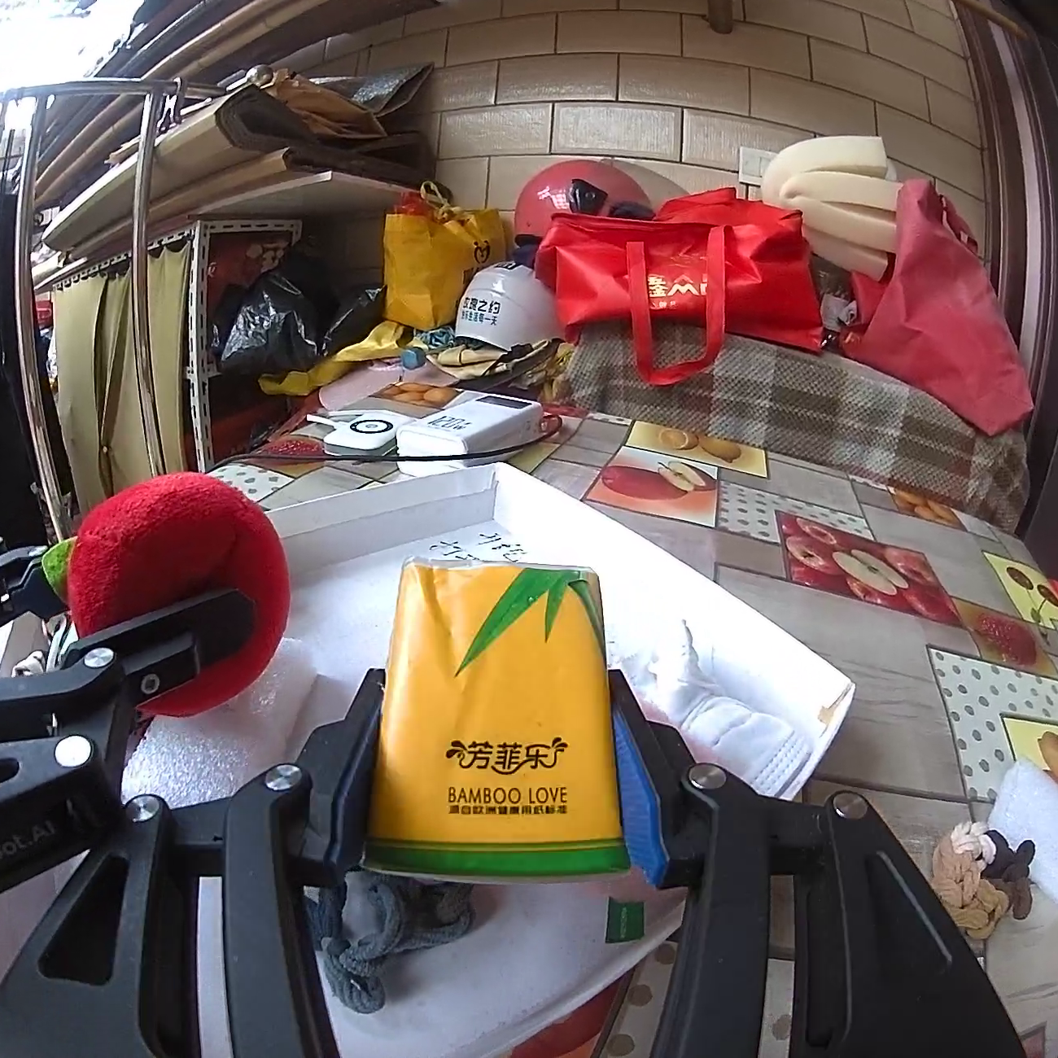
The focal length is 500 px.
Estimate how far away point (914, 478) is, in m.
0.457
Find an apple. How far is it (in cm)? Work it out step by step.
Location: (636, 483)
Endpoints: (601, 476), (686, 491)
Size in the image = √((686 - 601)² + (491 - 476)²) = 86 px
True size ≈ 7.0 cm
Distance from the camera = focal length × true size / size in the image = 500 × 7.0 / 86 = 40.7 cm
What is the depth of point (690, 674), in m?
0.157
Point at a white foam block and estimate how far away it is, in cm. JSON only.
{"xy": [184, 758], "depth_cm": 13.4}
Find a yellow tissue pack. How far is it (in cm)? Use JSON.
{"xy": [496, 762], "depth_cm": 8.7}
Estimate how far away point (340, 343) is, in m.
0.812
